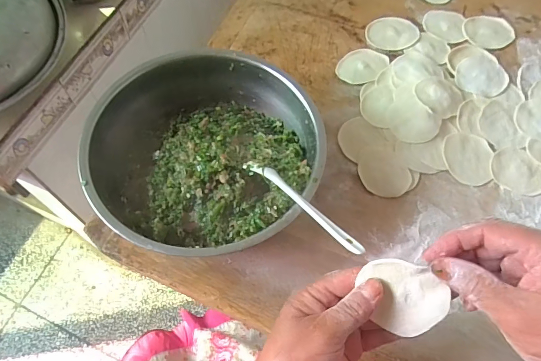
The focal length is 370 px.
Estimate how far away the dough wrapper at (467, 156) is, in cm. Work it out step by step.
Endpoints: (469, 134), (469, 186)
Physical size ≈ 5.8 cm
Size in the image = 186 - 134 = 52 px
Depth = focal length · physical size / size in the image = 370 · 5.8 / 52 = 41.3 cm
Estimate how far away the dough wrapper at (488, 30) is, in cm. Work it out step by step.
Endpoints: (463, 32), (515, 32)
Physical size ≈ 7.0 cm
Size in the image = 515 - 463 = 52 px
Depth = focal length · physical size / size in the image = 370 · 7.0 / 52 = 49.8 cm
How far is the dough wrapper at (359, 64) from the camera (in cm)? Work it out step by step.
Endpoints: (336, 65), (388, 65)
Physical size ≈ 6.7 cm
Size in the image = 388 - 336 = 52 px
Depth = focal length · physical size / size in the image = 370 · 6.7 / 52 = 47.7 cm
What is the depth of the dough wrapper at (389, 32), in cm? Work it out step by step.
Endpoints: (364, 33), (420, 33)
Physical size ≈ 7.5 cm
Size in the image = 420 - 364 = 56 px
Depth = focal length · physical size / size in the image = 370 · 7.5 / 56 = 49.6 cm
